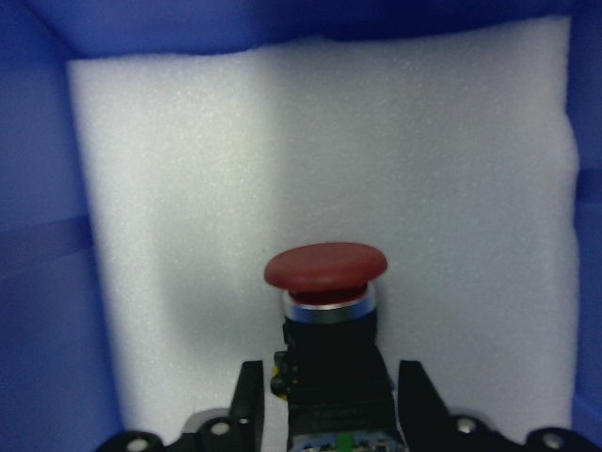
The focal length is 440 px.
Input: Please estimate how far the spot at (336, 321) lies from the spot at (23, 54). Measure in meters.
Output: Roughly 0.12 m in a straight line.
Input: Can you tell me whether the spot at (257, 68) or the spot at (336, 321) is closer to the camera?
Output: The spot at (336, 321) is nearer the lens.
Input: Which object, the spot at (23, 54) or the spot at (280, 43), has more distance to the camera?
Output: The spot at (280, 43) lies farther out.
